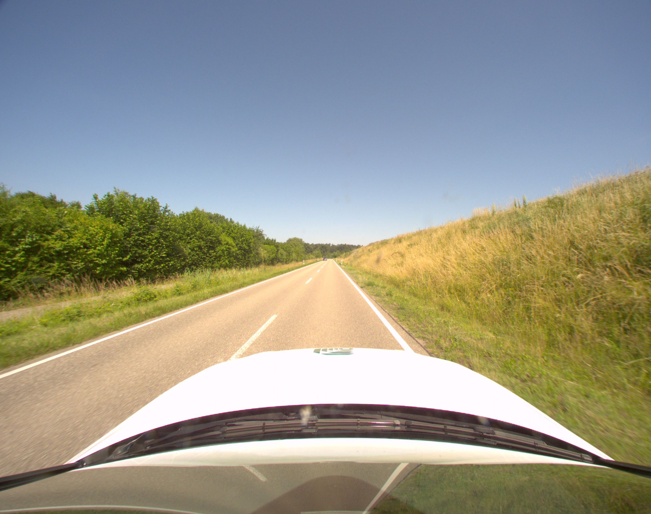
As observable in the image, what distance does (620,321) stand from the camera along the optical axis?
4.18 metres

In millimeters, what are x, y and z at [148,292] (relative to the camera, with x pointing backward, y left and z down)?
(-8968, 6682, 1352)

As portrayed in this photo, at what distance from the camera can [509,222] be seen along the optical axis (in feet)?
37.5

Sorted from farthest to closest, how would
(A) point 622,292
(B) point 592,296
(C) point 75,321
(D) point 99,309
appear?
(D) point 99,309 > (C) point 75,321 > (B) point 592,296 > (A) point 622,292

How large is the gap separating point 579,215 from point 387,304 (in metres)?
6.90

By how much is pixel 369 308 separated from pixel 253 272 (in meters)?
16.7

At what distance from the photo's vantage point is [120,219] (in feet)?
51.0

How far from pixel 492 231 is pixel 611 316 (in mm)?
6278

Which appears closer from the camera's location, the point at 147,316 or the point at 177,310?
the point at 147,316

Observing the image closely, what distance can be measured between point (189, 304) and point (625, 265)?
10588 mm

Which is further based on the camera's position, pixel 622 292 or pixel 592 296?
pixel 592 296

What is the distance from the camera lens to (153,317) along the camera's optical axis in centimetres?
634

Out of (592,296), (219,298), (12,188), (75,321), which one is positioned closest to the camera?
(592,296)

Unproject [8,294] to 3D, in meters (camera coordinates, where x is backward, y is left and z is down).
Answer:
(-9.71, 12.83, 1.54)

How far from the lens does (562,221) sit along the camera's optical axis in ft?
24.3

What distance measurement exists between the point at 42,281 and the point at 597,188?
2361 cm

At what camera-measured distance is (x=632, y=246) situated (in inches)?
202

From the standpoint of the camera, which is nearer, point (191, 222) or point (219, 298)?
point (219, 298)

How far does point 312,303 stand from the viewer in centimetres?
802

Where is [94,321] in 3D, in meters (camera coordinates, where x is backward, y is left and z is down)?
(-5.64, 5.45, 1.52)

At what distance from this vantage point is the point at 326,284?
13.8 m

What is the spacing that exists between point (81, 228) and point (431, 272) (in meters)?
17.5

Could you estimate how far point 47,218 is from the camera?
10918mm
